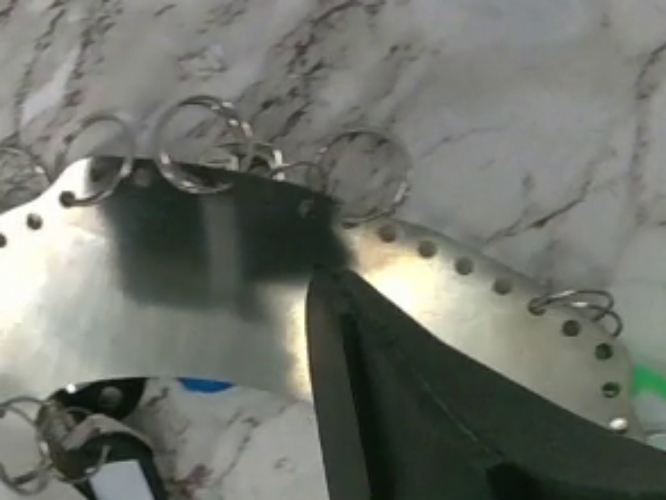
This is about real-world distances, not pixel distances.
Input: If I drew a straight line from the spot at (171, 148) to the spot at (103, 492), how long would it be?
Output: 89 millimeters
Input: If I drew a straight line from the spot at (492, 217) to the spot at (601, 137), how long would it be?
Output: 31 millimeters
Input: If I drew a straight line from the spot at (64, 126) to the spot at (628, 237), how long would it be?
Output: 137 millimeters
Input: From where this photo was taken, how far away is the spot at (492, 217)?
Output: 221 millimeters
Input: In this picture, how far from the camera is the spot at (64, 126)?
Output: 205 millimeters
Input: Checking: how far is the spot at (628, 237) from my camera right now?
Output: 226 millimeters
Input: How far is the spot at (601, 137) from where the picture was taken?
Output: 219 millimeters
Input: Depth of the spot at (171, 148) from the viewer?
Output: 209 millimeters
